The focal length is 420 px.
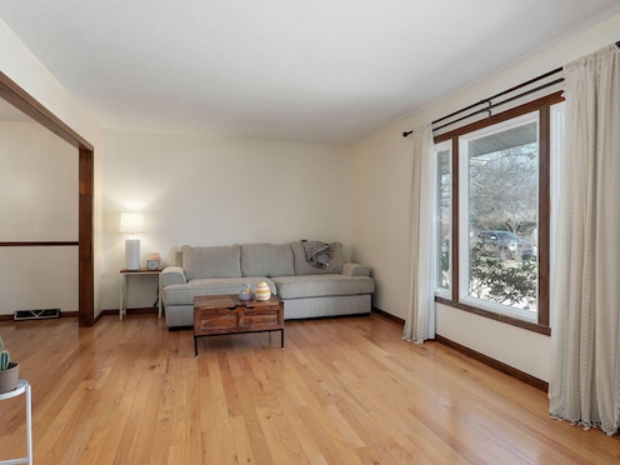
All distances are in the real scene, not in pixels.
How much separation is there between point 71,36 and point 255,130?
2.89 metres

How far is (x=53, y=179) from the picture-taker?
5.68 meters

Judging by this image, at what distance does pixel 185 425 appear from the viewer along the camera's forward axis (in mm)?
2554

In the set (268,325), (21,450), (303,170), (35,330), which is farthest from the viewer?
(303,170)

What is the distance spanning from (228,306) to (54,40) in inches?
97.1

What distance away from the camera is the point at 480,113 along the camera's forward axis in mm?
3651

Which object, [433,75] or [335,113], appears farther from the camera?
[335,113]

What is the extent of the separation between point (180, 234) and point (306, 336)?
2.54m

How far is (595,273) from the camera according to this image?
2.40 meters

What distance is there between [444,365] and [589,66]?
2458mm

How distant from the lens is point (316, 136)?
238 inches

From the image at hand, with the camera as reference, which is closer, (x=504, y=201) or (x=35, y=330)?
(x=504, y=201)

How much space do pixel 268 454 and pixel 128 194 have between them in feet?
15.1

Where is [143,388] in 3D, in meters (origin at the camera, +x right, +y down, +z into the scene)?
(-1.20, 1.13, 3.17)

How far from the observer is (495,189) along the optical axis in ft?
11.7

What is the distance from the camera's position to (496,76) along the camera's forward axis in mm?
3435

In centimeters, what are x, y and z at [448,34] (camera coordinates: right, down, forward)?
(92, -132, 276)

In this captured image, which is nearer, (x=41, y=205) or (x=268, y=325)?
(x=268, y=325)

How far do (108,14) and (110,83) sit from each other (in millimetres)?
1379

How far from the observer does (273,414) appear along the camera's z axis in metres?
2.68

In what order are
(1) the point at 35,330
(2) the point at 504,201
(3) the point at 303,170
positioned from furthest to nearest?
(3) the point at 303,170, (1) the point at 35,330, (2) the point at 504,201

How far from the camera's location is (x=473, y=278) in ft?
12.7

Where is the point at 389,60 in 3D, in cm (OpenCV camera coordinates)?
(62, -133, 324)
